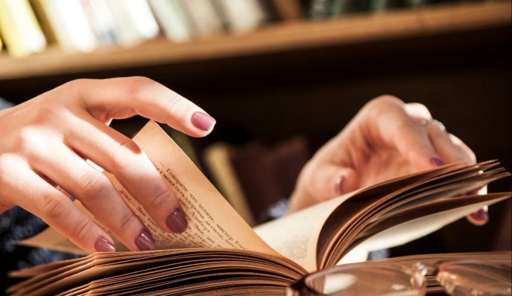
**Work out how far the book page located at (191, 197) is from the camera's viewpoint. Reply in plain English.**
It's 39.6 centimetres away.

